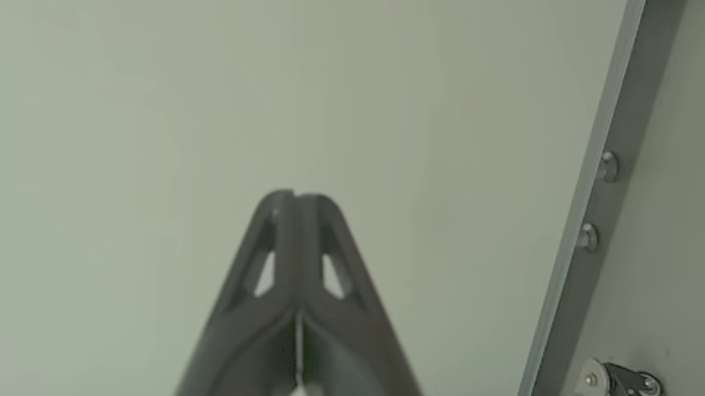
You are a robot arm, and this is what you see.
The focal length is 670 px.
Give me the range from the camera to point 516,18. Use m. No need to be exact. 0.67
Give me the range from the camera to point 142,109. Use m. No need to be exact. 0.64
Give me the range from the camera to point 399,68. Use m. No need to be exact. 0.68
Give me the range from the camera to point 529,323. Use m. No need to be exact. 0.90
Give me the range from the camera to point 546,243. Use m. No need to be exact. 0.83
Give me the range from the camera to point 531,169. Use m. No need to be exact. 0.77
